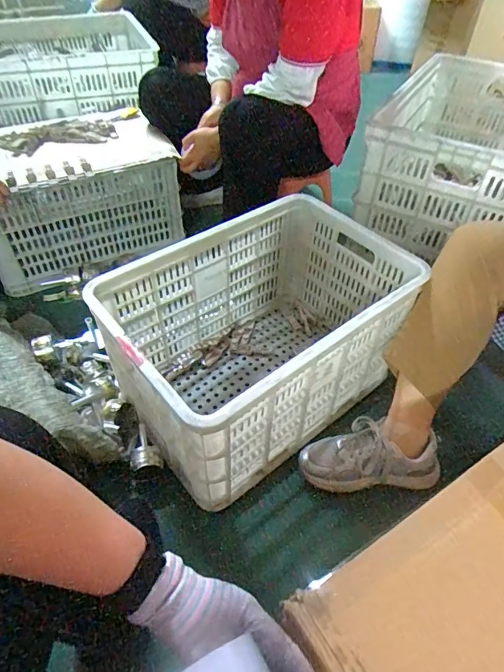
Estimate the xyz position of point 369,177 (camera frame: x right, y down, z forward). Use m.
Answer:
(0.304, -0.410, 1.124)

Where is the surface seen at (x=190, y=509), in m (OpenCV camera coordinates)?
(-0.115, 0.322, 0.807)

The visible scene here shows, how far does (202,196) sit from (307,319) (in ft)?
1.84

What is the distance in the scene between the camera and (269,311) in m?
1.15

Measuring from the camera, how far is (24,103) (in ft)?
5.11

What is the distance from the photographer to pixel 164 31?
7.724ft

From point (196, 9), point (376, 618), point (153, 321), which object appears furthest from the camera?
point (196, 9)

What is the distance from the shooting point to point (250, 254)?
3.250ft

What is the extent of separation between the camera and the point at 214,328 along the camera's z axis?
1073 mm

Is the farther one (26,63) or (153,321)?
(26,63)

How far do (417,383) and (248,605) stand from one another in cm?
55.2

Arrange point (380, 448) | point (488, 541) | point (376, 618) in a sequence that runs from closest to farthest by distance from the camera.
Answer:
point (376, 618), point (488, 541), point (380, 448)

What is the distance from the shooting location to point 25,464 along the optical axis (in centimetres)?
32.8

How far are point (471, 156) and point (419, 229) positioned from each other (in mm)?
224

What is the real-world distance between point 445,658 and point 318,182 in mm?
1282

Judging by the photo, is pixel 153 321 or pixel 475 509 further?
pixel 153 321

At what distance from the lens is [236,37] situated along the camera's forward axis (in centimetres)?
110.7

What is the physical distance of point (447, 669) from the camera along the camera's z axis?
366 millimetres

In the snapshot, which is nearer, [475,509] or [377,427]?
[475,509]

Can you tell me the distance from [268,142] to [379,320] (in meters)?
0.74

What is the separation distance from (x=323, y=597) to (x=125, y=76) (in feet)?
5.61

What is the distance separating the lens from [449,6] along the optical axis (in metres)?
2.11

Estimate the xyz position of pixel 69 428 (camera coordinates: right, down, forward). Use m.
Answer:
(-0.318, 0.161, 0.755)
